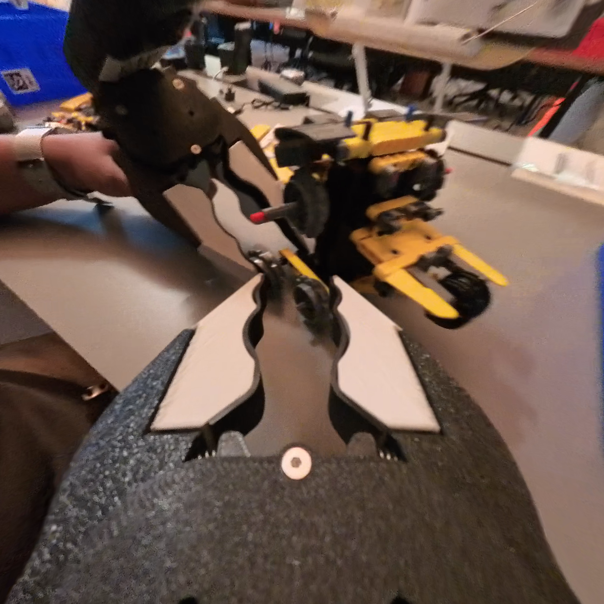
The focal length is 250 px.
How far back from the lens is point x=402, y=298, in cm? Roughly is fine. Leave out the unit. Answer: 23
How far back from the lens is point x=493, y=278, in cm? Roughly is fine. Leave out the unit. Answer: 15
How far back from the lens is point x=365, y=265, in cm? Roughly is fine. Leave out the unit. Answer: 21
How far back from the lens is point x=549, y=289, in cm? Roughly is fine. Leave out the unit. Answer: 25
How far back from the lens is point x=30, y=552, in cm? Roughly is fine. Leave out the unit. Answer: 14
